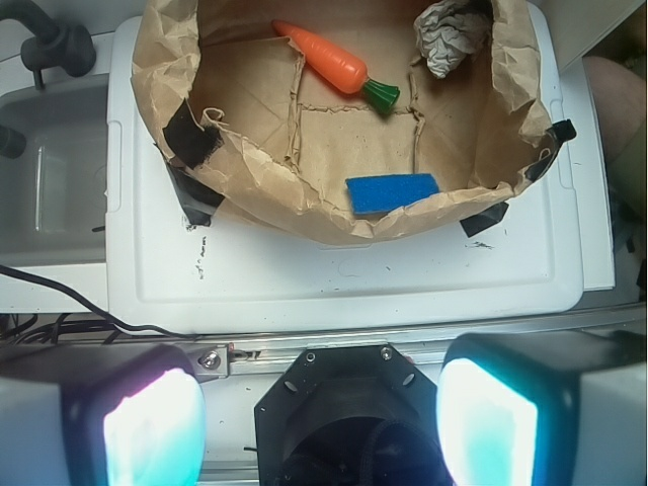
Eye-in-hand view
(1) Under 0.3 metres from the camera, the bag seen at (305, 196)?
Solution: Yes
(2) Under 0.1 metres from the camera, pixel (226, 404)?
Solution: No
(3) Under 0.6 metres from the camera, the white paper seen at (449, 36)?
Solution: Yes
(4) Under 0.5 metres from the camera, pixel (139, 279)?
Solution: Yes
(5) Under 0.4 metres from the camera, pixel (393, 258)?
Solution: Yes
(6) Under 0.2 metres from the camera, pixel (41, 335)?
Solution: No
